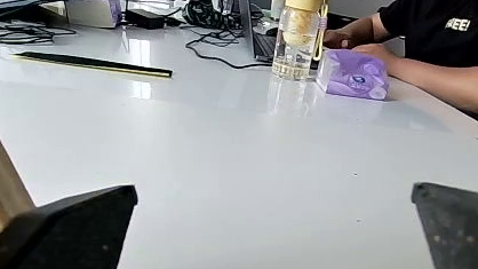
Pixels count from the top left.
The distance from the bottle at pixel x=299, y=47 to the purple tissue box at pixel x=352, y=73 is eleven centimetres.
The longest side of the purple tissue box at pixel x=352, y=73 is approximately thirteen centimetres.
